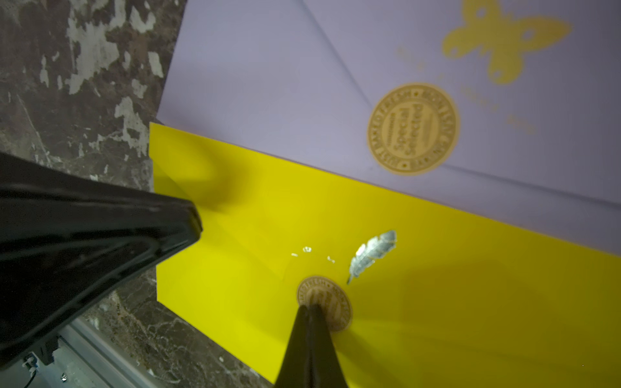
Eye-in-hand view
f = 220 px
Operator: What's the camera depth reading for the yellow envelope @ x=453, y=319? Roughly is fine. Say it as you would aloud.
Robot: Seventy-three millimetres.
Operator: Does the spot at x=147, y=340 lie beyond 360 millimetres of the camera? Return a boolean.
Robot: False
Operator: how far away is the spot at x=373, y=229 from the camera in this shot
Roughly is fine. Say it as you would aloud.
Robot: Seventy-seven millimetres.
